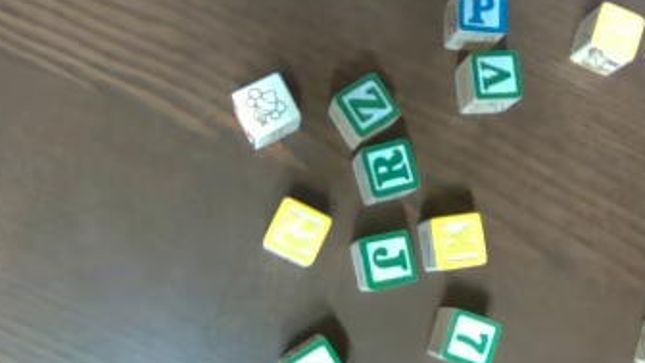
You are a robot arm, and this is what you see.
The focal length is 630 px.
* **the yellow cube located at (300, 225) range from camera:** 351 mm.
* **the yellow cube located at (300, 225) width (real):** 30 mm.
